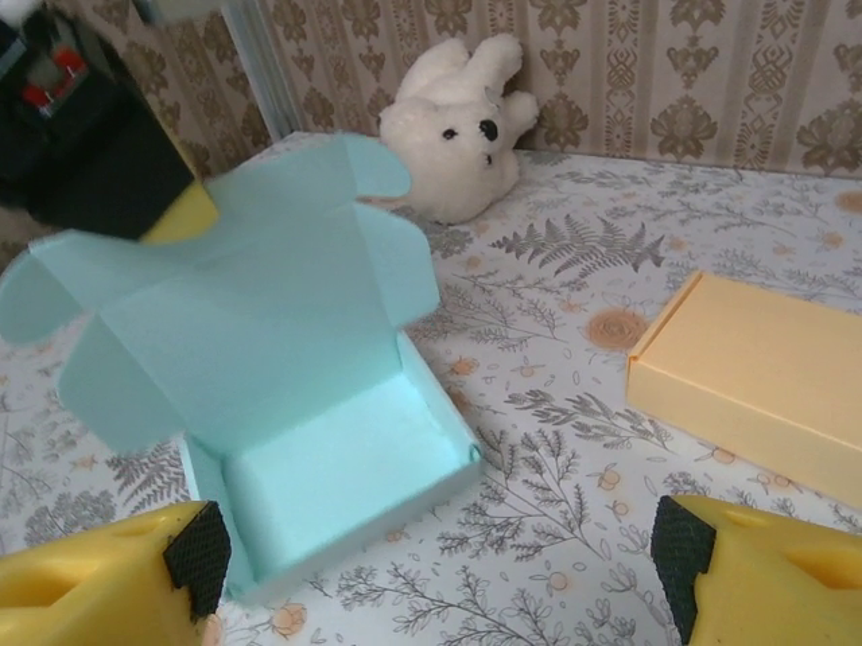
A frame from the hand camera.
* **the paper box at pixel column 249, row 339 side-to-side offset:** 10.5 cm left.
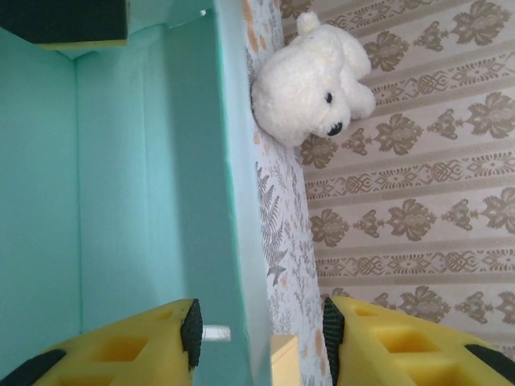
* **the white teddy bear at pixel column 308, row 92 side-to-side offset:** 5.5 cm right.
